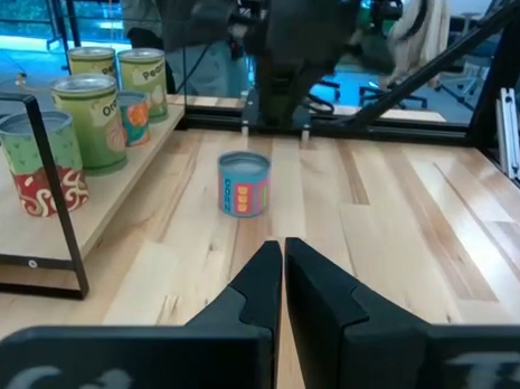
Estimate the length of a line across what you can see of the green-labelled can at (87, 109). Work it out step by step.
Actual size: about 11.0 cm
Opposite edges: (81, 74), (100, 173)
Apparent size = sqrt((100 - 81)^2 + (173 - 74)^2) = 101 px
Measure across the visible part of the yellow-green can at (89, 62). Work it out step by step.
Actual size: about 5.9 cm
Opposite edges: (68, 62), (114, 62)
Apparent size = 114 - 68 = 46 px
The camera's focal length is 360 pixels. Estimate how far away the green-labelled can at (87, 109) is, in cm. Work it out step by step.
Distance = focal length * actual size / apparent size = 360 * 11.0 / 101 = 39.2 cm
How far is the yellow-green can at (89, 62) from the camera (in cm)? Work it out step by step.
Distance = focal length * actual size / apparent size = 360 * 5.9 / 46 = 46.2 cm
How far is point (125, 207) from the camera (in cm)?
44.2
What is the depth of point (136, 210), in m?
0.439
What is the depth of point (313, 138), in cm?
65.1
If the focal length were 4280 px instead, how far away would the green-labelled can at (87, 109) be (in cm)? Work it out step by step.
Distance = focal length * actual size / apparent size = 4280 * 11.0 / 101 = 466.1 cm
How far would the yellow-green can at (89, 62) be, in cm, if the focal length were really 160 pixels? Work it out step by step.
Distance = focal length * actual size / apparent size = 160 * 5.9 / 46 = 20.5 cm
